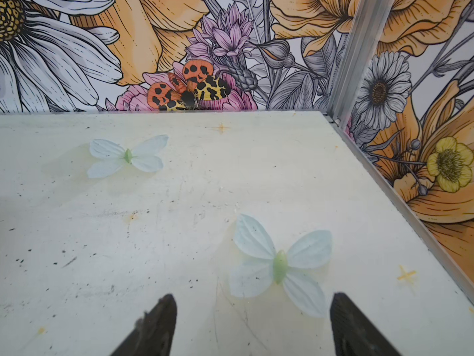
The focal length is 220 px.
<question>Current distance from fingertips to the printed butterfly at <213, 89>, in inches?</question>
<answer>Distance is 15.6 in.</answer>
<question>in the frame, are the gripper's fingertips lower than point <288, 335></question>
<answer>No.</answer>
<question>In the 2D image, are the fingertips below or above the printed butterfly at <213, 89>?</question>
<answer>The fingertips appear below the printed butterfly at <213, 89> in the 2D image.</answer>
